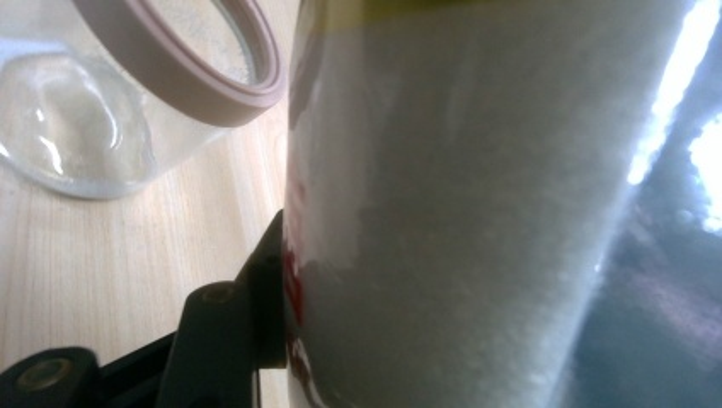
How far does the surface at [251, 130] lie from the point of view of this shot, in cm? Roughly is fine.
Somewhere near 28 cm.
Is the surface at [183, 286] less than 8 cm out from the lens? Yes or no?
no
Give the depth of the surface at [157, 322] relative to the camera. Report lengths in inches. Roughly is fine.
I'd estimate 6 in.
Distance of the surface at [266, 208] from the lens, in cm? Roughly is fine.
That's 26 cm.
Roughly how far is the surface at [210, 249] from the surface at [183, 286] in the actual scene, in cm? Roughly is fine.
They're about 3 cm apart.
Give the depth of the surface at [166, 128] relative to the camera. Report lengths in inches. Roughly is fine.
The camera is 7 in from the surface at [166, 128].
